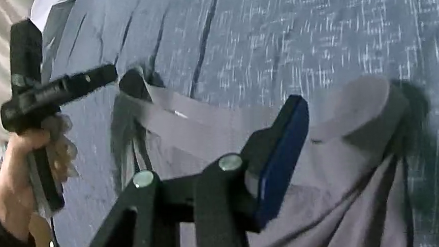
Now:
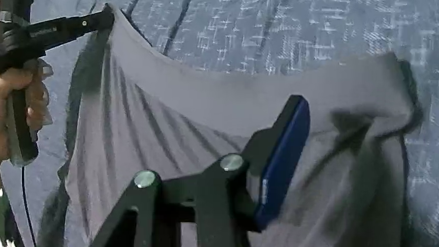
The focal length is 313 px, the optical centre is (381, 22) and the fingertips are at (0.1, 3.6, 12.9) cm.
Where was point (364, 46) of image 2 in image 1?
[359, 67]
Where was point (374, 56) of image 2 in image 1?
[368, 75]
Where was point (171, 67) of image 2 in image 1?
[196, 107]
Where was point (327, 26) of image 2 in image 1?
[327, 53]
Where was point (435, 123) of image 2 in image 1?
[426, 127]
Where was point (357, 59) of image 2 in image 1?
[355, 80]
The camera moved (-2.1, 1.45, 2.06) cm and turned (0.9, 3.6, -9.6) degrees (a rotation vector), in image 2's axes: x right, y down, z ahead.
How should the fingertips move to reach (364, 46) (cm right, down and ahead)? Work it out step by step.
In image 1: (359, 67)
Lens distortion: small
Without the rotation = (359, 67) rotated by (-0.9, -3.6, 9.6) degrees = (331, 66)
Parallax in x = 331 − 364 = -33 px
Pixels from centre = 331 − 381 = -50 px
Depth = (focal length × move right − pixels from centre × move ahead) ÷ parallax = (313 × (-2.1) − (-50) × 2.06) ÷ (-33) = (-657.3 − (-103)) ÷ (-33) = -554.3 ÷ (-33) = 16.8 cm
Right of the camera = (x − centre x) × depth ÷ focal length = (364 − 381) × 16.8 ÷ 313 = -0.9 cm
Down from the camera = (y − centre y) × depth ÷ focal length = (46 − 22) × 16.8 ÷ 313 = 1.3 cm
From the fingertips = (right, down, depth) − fingertips = (-0.9, 1.3, 16.8) − (0.1, 3.6, 12.9) = (-1.0, -2.3, 3.9) cm
Would the fingertips close on that exact spot? no
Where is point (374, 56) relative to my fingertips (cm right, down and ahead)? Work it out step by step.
In image 1: (368, 75)
Lens distortion: small
Without the rotation = (368, 75) rotated by (-0.9, -3.6, 9.6) degrees = (339, 76)
Parallax in x = 339 − 374 = -35 px
Pixels from centre = 339 − 381 = -42 px
Depth = (focal length × move right − pixels from centre × move ahead) ÷ parallax = (313 × (-2.1) − (-42) × 2.06) ÷ (-35) = (-657.3 − (-86.52)) ÷ (-35) = -570.78 ÷ (-35) = 16.3 cm
Right of the camera = (x − centre x) × depth ÷ focal length = (374 − 381) × 16.3 ÷ 313 = -0.4 cm
Down from the camera = (y − centre y) × depth ÷ focal length = (56 − 22) × 16.3 ÷ 313 = 1.8 cm
From the fingertips = (right, down, depth) − fingertips = (-0.4, 1.8, 16.3) − (0.1, 3.6, 12.9) = (-0.5, -1.8, 3.4) cm
Would the fingertips close on that exact spot? no
